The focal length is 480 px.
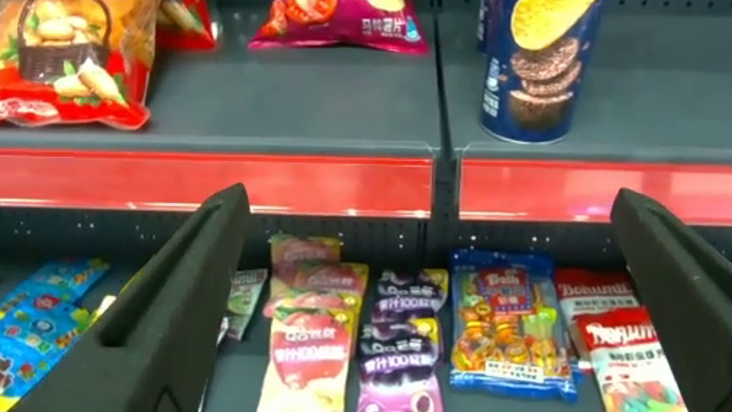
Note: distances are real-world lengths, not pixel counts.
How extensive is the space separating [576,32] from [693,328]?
230 mm

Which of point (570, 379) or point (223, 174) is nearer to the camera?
point (223, 174)

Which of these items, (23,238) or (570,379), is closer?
(570,379)

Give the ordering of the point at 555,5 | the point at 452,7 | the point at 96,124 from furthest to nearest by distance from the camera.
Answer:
the point at 452,7 > the point at 96,124 > the point at 555,5

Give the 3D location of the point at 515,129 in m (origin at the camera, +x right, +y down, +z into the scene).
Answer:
(0.099, -0.050, 0.314)

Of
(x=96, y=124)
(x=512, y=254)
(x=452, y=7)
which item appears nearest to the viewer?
(x=96, y=124)

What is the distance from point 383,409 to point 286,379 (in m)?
0.13

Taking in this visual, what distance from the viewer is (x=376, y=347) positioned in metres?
0.65

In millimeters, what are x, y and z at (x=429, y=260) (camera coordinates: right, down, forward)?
(104, 89, 772)

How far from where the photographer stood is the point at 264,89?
0.40m

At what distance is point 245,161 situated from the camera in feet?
1.06

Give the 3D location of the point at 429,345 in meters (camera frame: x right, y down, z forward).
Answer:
(0.087, 0.192, 0.644)

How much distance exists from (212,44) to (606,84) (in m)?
0.36

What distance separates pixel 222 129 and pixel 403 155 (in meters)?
0.13

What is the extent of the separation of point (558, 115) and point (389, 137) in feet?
0.37

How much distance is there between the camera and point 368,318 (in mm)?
690

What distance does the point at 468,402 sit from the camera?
58.9cm

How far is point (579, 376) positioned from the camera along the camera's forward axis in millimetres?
604

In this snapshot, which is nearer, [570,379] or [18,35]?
[18,35]

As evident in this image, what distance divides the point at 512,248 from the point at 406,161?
489 millimetres

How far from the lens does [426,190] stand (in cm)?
31.5

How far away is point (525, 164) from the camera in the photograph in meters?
0.30

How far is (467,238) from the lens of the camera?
29.29 inches
